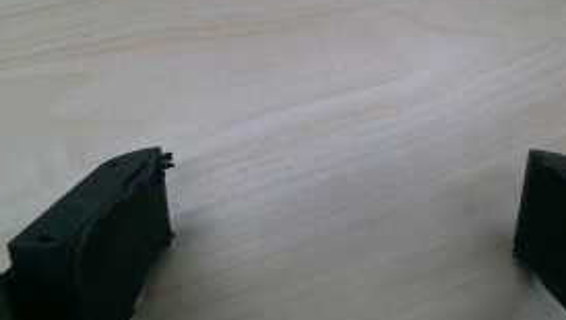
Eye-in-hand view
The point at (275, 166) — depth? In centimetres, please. 11 cm
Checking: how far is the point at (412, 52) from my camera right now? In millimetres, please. 127 mm
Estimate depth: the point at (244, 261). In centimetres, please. 10 cm
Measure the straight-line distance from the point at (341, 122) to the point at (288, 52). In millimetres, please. 28 mm
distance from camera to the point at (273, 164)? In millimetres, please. 114 mm
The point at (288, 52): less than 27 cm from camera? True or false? true
